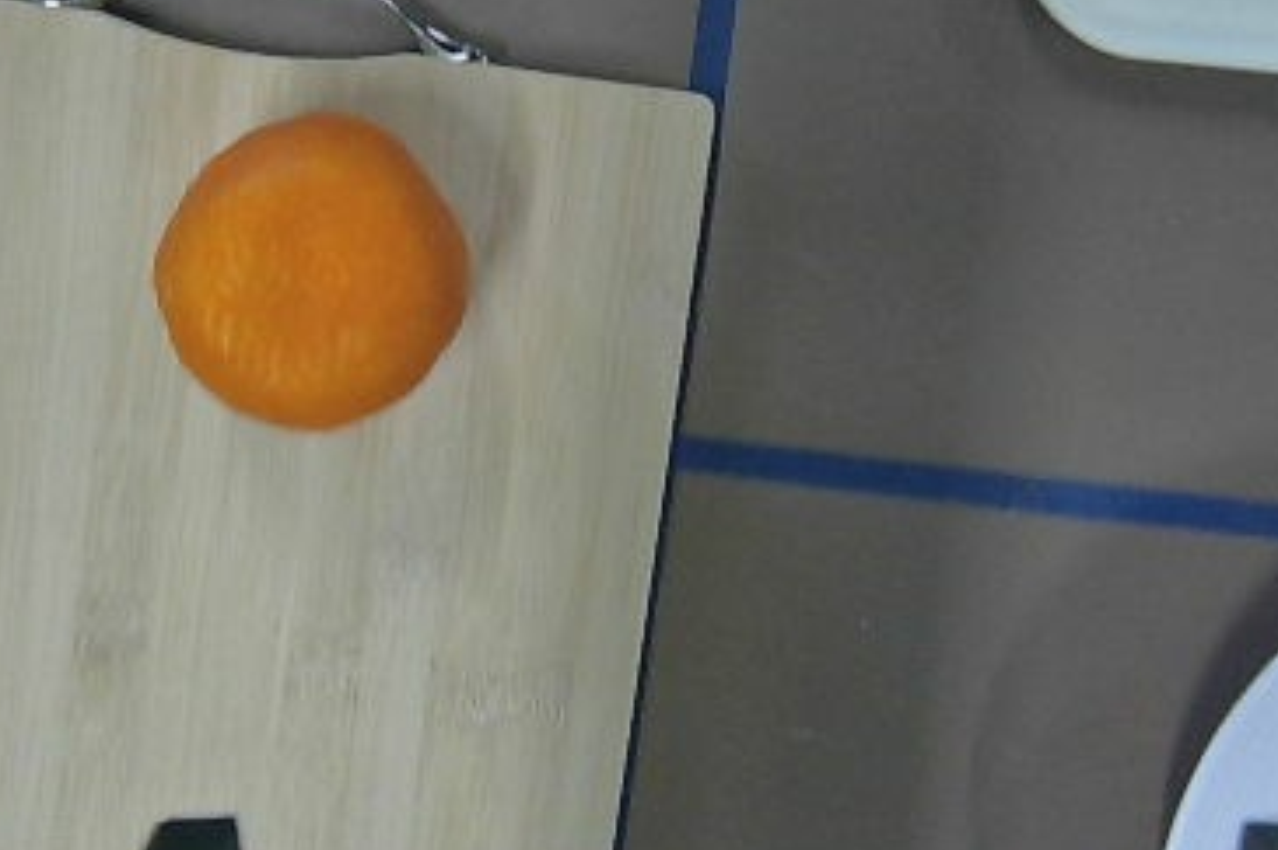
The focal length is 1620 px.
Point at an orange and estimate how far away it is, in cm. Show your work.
Position in the image: (313, 267)
Edges: (202, 383), (420, 166)
Size in the image = √((420 - 202)² + (383 - 166)²) = 308 px
Physical size ≈ 7.0 cm
Distance from the camera = focal length × physical size / size in the image = 1620 × 7.0 / 308 = 36.8 cm
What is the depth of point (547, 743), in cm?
43.9
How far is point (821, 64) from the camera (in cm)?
42.8
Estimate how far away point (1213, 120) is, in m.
0.429
